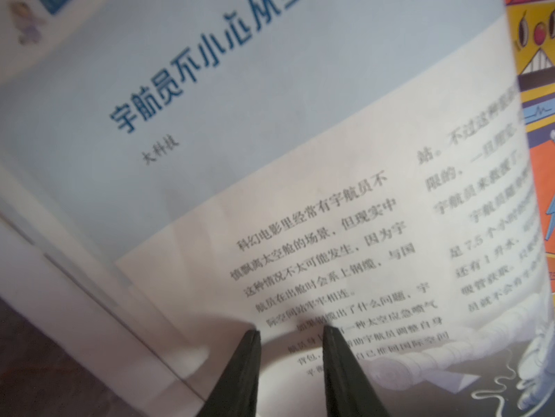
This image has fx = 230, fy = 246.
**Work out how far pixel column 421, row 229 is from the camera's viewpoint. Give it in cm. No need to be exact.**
7

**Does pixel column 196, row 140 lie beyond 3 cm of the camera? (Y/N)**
Y

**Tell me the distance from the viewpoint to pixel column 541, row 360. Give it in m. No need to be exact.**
0.10

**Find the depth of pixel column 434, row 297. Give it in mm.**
83

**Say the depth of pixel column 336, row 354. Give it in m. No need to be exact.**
0.08

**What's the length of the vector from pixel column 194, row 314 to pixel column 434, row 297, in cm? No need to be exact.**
9

